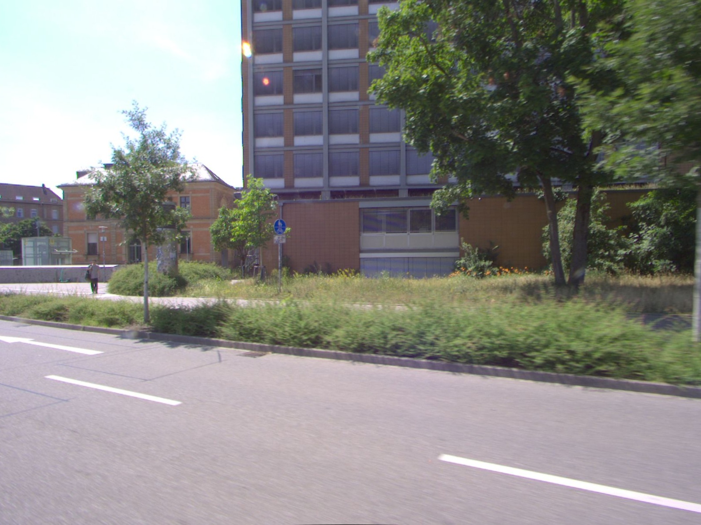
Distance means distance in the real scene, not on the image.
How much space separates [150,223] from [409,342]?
318 inches

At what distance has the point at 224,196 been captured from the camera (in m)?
54.7

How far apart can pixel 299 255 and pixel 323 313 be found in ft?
58.8

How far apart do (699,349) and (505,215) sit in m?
19.6

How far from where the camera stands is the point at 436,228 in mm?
25364

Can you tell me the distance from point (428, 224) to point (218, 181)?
106 feet

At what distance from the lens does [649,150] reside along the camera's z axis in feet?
20.7

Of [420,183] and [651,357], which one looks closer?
[651,357]

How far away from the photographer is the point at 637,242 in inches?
909

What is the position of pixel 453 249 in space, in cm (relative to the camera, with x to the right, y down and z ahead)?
(598, -74, 2520)

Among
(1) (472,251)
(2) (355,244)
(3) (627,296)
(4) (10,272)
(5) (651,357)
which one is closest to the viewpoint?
(5) (651,357)

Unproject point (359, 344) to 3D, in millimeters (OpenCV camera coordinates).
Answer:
(154, 1383, 7524)

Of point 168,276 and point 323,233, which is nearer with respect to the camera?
point 168,276

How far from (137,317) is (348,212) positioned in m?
15.9

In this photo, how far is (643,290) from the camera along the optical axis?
13.2m

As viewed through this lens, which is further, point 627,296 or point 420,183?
point 420,183

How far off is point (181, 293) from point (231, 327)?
11.4 m

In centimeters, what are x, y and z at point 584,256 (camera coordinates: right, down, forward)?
(783, -19, 1451)

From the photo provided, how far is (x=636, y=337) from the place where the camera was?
6145mm

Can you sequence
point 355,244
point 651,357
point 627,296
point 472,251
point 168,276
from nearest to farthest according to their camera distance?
point 651,357 → point 627,296 → point 168,276 → point 472,251 → point 355,244

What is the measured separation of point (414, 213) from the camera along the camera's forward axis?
1115 inches

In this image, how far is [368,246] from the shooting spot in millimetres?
26000

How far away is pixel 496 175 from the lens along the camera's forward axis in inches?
496
